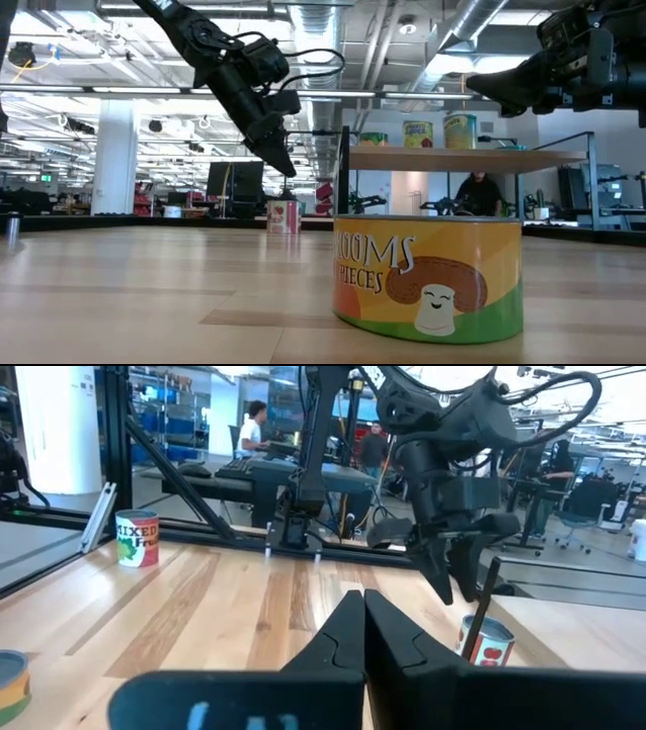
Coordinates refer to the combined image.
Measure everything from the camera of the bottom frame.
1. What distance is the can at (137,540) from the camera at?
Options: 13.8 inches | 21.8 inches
21.8 inches
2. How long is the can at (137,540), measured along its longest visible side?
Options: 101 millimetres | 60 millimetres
101 millimetres
